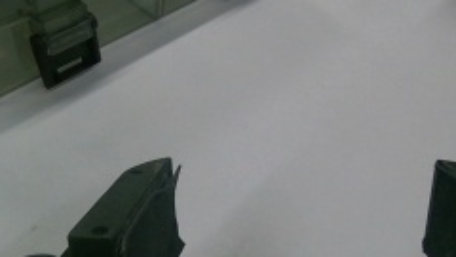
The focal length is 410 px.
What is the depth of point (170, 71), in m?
0.20
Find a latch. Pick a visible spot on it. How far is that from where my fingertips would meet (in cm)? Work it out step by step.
Where the fingertips would meet: at (296, 190), depth ~ 11.2 cm
Latch: at (65, 48), depth ~ 16.2 cm
Ahead = object depth - fingertip depth = 16.2 - 11.2 = 5.0 cm
Right of the fingertips ~ -8.7 cm
Down from the fingertips ~ -5.5 cm
Straight-line distance = sqrt(ahead**2 + right**2 + down**2) = sqrt(5.0**2 + (-8.7)**2 + (-5.5)**2) = 11.4 cm
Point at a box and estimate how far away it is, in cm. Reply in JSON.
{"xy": [10, 16], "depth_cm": 14.4}
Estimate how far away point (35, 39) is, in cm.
15.4
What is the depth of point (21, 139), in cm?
16.0
